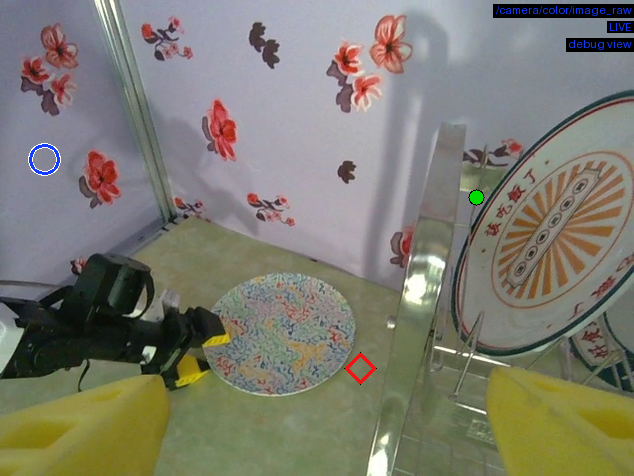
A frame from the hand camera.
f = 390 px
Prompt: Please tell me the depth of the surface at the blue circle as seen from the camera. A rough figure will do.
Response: 68 centimeters

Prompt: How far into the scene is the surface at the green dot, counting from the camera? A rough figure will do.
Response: 35 centimeters

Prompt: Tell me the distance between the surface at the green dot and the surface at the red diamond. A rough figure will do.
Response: 35 centimeters

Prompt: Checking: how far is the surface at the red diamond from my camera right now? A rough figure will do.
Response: 60 centimeters

